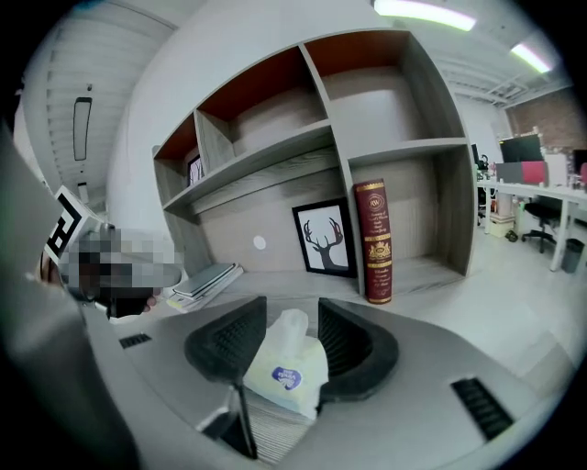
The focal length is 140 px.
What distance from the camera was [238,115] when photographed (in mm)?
351

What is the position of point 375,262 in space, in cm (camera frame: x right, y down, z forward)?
(13.5, 4.9, 20.9)

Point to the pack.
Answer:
(288,371)

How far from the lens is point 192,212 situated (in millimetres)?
516

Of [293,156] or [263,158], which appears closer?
[263,158]

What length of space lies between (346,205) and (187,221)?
0.605 meters

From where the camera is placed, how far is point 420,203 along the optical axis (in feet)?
0.919

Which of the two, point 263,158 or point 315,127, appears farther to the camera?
point 263,158

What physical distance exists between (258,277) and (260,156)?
0.377 metres

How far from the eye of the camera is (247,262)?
0.511 m

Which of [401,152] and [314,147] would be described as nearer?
[401,152]

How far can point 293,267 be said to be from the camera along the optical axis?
450 mm

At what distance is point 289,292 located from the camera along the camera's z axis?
0.345 meters

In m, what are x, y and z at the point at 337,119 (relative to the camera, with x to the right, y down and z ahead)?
(0.110, -0.285, 0.284)

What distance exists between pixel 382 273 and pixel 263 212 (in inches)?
13.94

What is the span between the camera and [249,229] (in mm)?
462

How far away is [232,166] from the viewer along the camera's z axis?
27.8cm

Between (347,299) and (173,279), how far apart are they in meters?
0.637
